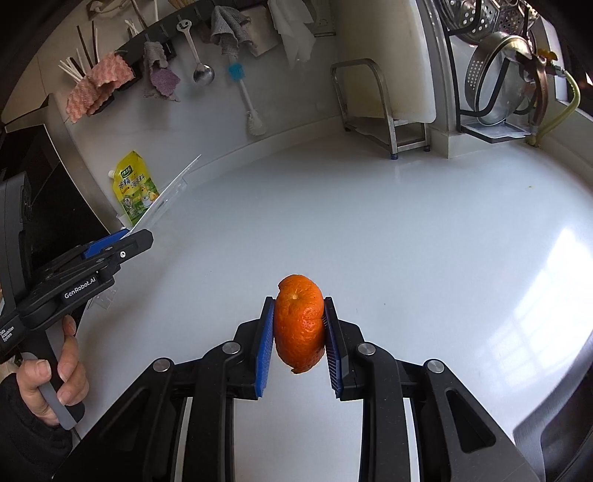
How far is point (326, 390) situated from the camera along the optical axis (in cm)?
13.6

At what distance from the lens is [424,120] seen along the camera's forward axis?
21.7 centimetres

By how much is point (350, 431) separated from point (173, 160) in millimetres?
594

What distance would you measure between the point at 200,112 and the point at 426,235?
0.501 metres

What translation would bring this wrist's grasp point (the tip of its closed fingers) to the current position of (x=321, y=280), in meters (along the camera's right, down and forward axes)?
(0.021, -0.012, 0.076)

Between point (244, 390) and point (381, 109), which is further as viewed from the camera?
point (381, 109)

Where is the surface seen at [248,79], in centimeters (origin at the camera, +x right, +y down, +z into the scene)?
(-10.6, -37.3, 37.6)

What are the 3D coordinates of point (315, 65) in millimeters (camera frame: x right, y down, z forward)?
(40, -410, 373)

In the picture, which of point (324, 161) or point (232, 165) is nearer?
point (324, 161)

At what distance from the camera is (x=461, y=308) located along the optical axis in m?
0.141

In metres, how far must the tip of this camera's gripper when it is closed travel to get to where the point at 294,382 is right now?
0.060

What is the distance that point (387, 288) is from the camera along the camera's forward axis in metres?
0.178

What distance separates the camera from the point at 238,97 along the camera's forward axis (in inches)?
15.88

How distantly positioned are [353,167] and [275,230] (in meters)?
0.170

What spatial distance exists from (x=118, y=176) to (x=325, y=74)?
1.861 ft

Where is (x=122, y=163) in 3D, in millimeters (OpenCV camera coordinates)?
(-448, -229, 422)

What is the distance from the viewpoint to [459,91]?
0.685ft

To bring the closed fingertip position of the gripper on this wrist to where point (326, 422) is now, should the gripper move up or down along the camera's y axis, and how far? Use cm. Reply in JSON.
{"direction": "down", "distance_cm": 7.6}

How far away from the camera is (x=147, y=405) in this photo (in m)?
0.045

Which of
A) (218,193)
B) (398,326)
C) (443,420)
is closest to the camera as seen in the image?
(443,420)

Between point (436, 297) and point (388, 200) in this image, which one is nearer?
point (436, 297)

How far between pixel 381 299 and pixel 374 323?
2.2 centimetres

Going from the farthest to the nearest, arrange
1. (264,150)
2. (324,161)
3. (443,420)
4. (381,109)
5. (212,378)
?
(264,150) → (324,161) → (381,109) → (212,378) → (443,420)

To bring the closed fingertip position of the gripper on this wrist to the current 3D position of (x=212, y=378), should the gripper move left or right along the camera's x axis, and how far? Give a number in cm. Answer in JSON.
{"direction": "left", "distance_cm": 2.8}

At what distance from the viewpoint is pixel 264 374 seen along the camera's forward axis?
0.075m

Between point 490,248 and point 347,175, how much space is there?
0.743ft

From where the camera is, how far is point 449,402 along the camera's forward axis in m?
0.050
